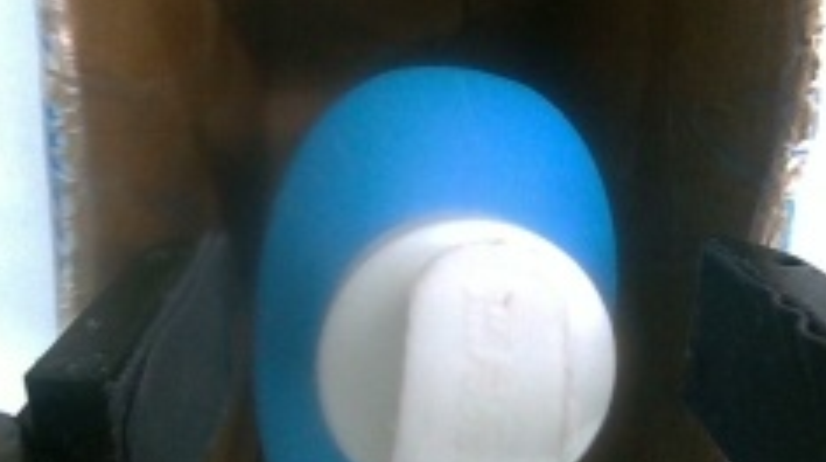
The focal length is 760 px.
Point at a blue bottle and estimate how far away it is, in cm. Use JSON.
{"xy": [435, 180], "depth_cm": 9.9}
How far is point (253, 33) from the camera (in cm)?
22.5
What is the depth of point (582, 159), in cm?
11.0
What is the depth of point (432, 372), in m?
0.07
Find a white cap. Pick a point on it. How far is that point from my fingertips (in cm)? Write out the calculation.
Where the fingertips would meet: pixel (446, 282), depth ≈ 11.4 cm
White cap: pixel (467, 351), depth ≈ 7.4 cm
Ahead = object depth − fingertip depth = 7.4 − 11.4 = -4.0 cm
Right of the fingertips ≈ -0.1 cm
Down from the fingertips ≈ 0.4 cm
Straight-line distance = √(ahead² + right² + down²) = √((-4.0)² + (-0.1)² + 0.4²) = 4.0 cm
